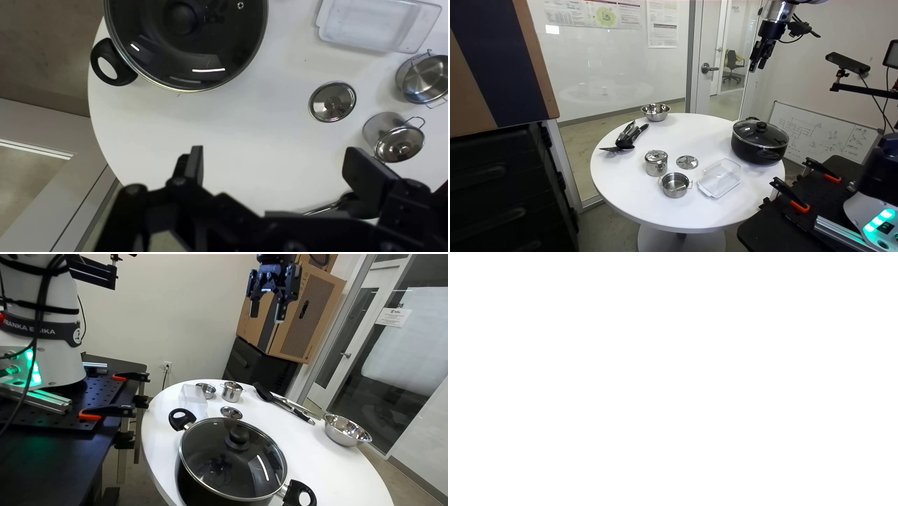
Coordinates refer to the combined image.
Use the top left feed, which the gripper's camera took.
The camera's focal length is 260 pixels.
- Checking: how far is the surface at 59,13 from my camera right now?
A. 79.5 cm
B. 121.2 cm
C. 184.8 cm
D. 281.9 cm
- B
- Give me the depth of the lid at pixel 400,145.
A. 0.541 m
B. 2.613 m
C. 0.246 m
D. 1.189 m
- A
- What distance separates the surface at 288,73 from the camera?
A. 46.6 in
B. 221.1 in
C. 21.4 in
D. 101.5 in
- C
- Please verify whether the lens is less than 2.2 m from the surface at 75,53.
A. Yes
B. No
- A
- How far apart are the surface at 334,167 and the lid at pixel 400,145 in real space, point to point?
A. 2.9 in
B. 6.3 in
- B
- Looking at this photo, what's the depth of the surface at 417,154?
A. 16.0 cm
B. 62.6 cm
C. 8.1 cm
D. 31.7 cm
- B
